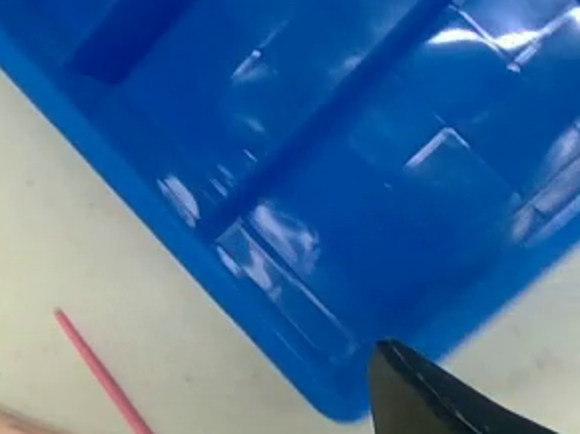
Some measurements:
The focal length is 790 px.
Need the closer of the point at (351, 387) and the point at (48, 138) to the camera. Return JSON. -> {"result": "point at (351, 387)"}
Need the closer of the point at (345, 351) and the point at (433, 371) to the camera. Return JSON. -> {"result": "point at (433, 371)"}
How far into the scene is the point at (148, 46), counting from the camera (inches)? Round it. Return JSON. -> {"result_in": 14}
